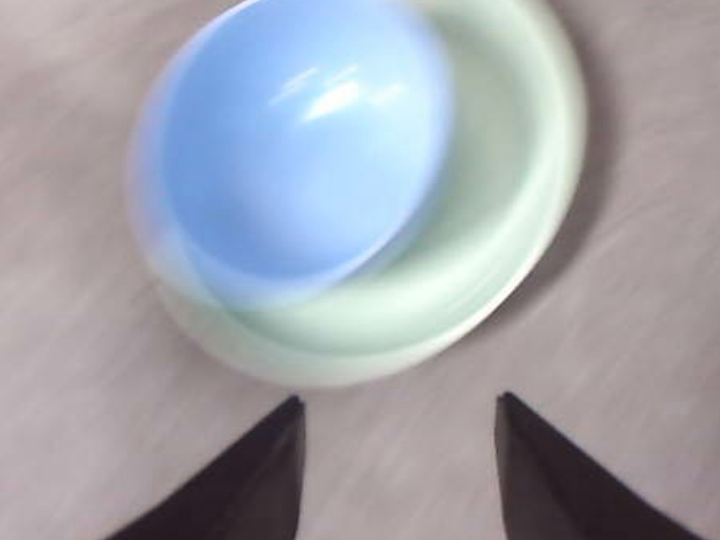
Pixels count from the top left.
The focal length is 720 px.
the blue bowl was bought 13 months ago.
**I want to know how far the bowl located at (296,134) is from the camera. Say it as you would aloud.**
thirty-four centimetres

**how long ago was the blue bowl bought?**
13 months ago

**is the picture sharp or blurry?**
blurry, from motion

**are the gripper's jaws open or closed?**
open

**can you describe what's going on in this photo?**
a shiny blue bowl is sitting in a larger pale green dish on a plain greyish surface. two dark gripper fingers poke in from the bottom edge, and the top of the dishes is cut off by the frame.

